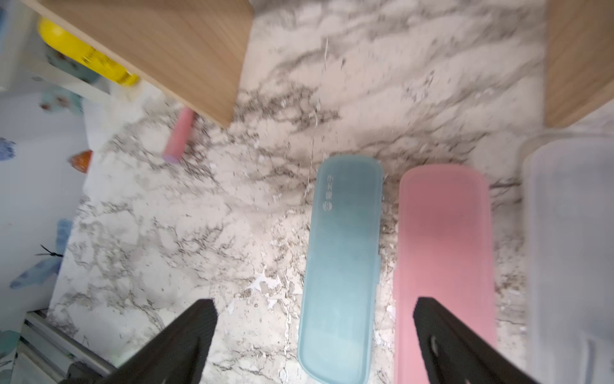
Q: Suppose someone pokes the marble so it slides right in the picture; does it go toward the centre or away from the centre of the frame?
A. away from the centre B. toward the centre
A: A.
Q: If the pink case at column 444, row 263 gets towed away from the middle of the image, which side goes first, left or right?
A. right B. left
A: A.
Q: Which half of the frame is the worse place to drop a tool that must not touch the marble, right or left?
A. left B. right
A: B.
